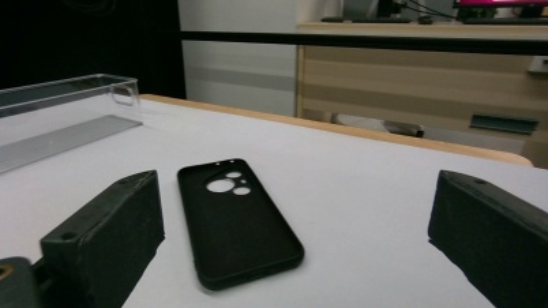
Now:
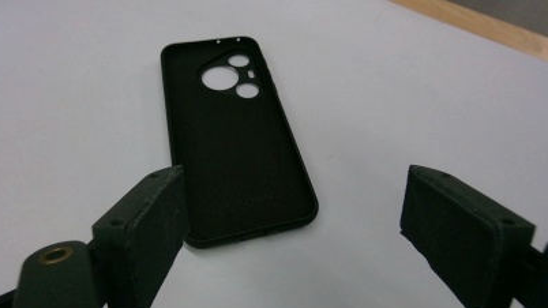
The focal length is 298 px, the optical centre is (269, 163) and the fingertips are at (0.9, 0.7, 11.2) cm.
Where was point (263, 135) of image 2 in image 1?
[257, 215]
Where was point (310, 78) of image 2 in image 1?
[288, 179]
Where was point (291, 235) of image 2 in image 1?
[287, 275]
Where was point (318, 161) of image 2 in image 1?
[302, 227]
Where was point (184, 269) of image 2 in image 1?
[200, 307]
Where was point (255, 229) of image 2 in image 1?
[257, 267]
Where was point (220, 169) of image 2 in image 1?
[225, 238]
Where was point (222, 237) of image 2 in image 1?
[231, 276]
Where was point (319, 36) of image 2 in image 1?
[291, 155]
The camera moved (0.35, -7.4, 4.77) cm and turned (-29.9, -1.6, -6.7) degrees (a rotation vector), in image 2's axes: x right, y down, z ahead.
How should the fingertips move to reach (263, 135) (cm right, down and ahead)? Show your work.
Match in image 1: (257, 215)
Lens distortion: small
With the camera's turn undone = (257, 215) rotated by (29.9, 1.6, 6.7) degrees = (268, 54)
Disparity in y = 54 - 135 = -81 px
Pixels from centre = 54 - 163 = -109 px
Depth = (focal length · move down - pixels from centre · move ahead) / disparity = (298 · (-7.4) - (-109) · 4.77) / (-81) = (-2205.2 - (-519.93)) / (-81) = -1685.27 / (-81) = 20.8 cm
Right of the camera = (x - centre x) · depth / focal length = (263 - 269) · 20.8 / 298 = -0.4 cm
Down from the camera = (y - centre y) · depth / focal length = (135 - 163) · 20.8 / 298 = -2.0 cm
Offset = (right, down, depth) - fingertips = (-0.4, -2.0, 20.8) - (0.9, 0.7, 11.2) = (-1.3, -2.7, 9.6) cm
If I closed now, would that point be between the fingertips? no
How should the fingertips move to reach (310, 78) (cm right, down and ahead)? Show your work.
Match in image 1: (288, 179)
Lens distortion: small
With the camera's turn undone = (288, 179) rotated by (29.9, 1.6, 6.7) degrees = (307, 16)
Disparity in y = 16 - 78 = -62 px
Pixels from centre = 16 - 163 = -147 px
Depth = (focal length · move down - pixels from centre · move ahead) / disparity = (298 · (-7.4) - (-147) · 4.77) / (-62) = (-2205.2 - (-701.19)) / (-62) = -1504.01 / (-62) = 24.3 cm
Right of the camera = (x - centre x) · depth / focal length = (310 - 269) · 24.3 / 298 = 3.3 cm
Down from the camera = (y - centre y) · depth / focal length = (78 - 163) · 24.3 / 298 = -6.9 cm
Offset = (right, down, depth) - fingertips = (3.3, -6.9, 24.3) - (0.9, 0.7, 11.2) = (2.4, -7.6, 13.1) cm
If I closed now, would that point be between the fingertips? no
